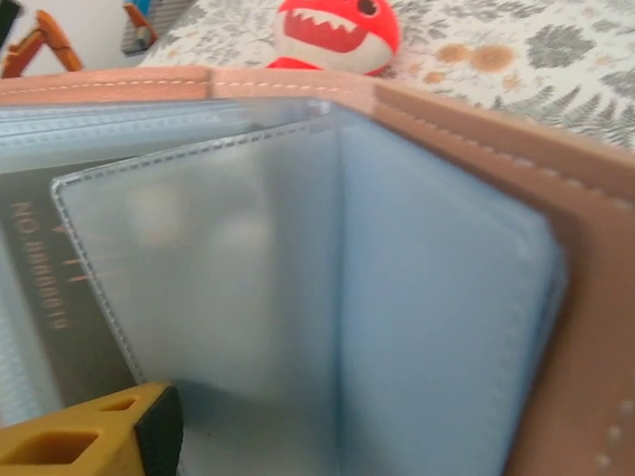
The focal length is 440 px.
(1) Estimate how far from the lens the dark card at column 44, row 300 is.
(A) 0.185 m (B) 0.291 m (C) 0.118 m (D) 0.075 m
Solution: D
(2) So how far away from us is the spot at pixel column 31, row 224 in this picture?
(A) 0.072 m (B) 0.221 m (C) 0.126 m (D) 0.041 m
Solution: A
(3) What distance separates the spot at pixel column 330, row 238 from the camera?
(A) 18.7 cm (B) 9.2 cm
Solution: B
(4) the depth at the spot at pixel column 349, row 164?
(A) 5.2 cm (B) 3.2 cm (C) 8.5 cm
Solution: C
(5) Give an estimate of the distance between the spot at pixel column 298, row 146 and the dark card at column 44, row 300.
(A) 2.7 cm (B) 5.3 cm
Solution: B
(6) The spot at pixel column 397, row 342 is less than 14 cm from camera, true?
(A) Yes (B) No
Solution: A
